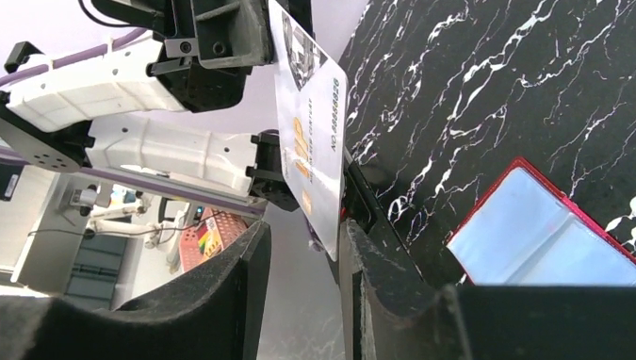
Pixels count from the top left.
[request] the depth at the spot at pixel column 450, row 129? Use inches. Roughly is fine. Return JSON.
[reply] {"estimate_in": 17}
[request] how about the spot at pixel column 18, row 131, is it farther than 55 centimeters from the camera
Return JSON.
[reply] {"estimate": false}
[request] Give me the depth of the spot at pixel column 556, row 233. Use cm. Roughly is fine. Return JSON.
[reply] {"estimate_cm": 29}
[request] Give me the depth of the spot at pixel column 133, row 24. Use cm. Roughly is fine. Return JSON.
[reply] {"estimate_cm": 29}
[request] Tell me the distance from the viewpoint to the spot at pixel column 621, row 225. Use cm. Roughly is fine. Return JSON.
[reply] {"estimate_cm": 26}
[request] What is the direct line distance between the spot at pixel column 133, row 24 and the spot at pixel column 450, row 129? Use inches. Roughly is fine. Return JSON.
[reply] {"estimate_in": 12}
